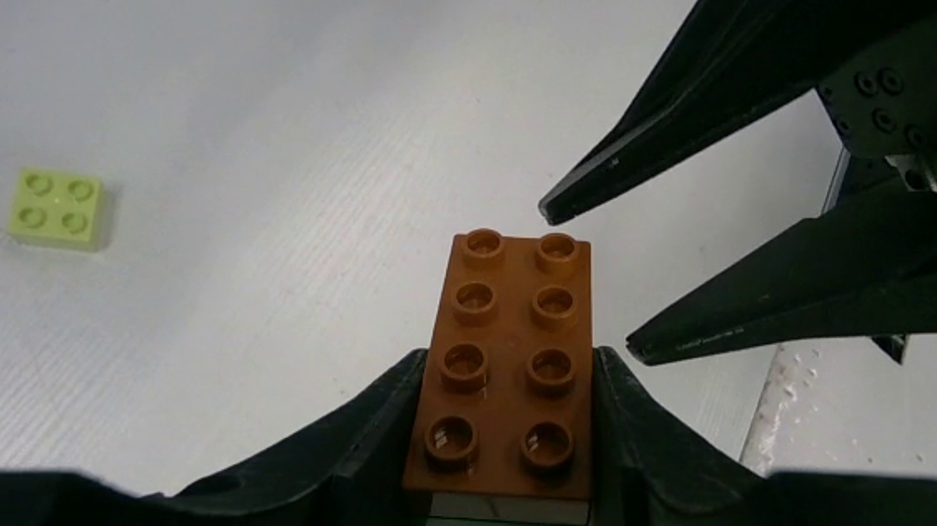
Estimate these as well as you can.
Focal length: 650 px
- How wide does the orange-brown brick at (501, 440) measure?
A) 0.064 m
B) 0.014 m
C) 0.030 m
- C) 0.030 m
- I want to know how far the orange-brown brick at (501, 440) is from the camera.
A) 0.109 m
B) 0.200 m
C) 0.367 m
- A) 0.109 m
